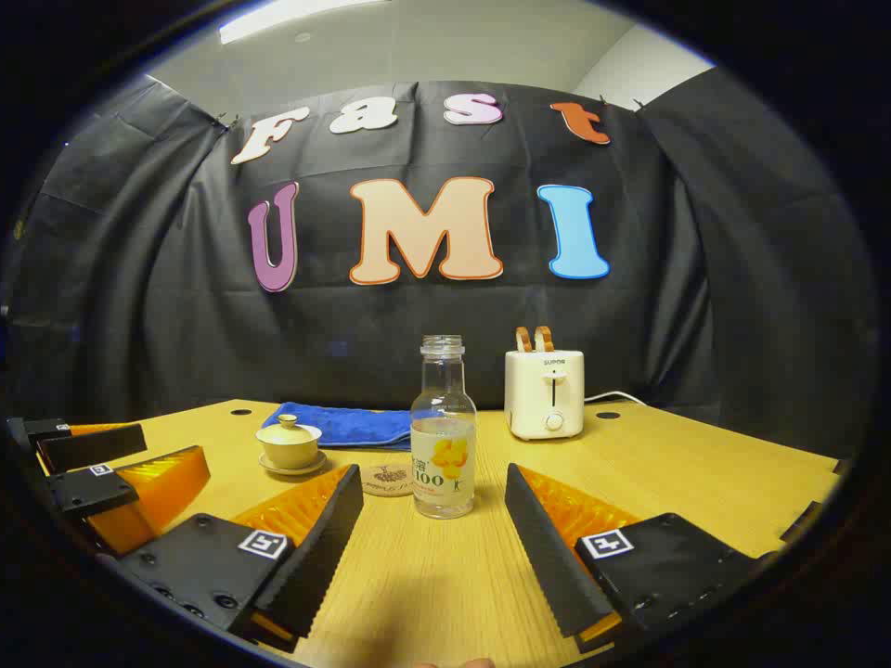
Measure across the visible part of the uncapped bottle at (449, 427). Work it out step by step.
Actual span ≈ 5.6 cm
Opposite edges: (411, 427), (475, 427)
Apparent span = 475 − 411 = 64 px
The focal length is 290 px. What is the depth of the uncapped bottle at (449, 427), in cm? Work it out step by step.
Distance = focal length × actual span / apparent span = 290 × 5.6 / 64 = 25.4 cm
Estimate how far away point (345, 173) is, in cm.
70.7
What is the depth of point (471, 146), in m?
0.70
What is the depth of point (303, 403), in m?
0.74
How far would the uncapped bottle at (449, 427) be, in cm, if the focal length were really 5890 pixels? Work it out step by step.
Distance = focal length × actual span / apparent span = 5890 × 5.6 / 64 = 515.4 cm
